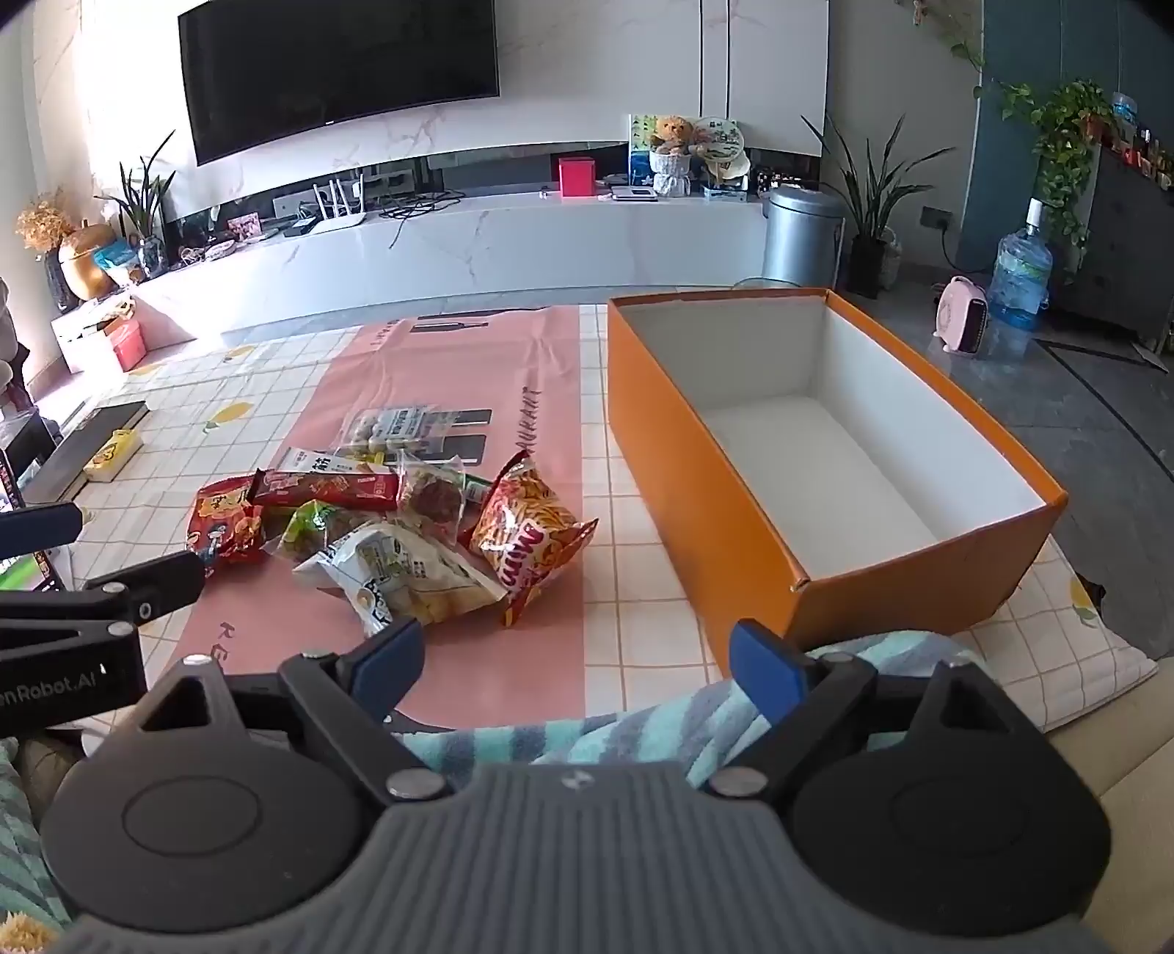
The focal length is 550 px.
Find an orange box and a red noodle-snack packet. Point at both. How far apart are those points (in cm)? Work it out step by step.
Orange box: pixel (829, 492), depth ≈ 40.8 cm
Red noodle-snack packet: pixel (527, 534), depth ≈ 30.7 cm
Gap in the image plane ≈ 22.9 cm
Depth gap = 40.8 − 30.7 = 10.1 cm
Total distance = √(gap in the image plane² + depth gap²) = √(22.9² + 10.1²) = 25.0 cm
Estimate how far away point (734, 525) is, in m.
0.25
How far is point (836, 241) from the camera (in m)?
1.48
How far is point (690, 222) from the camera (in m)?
1.64
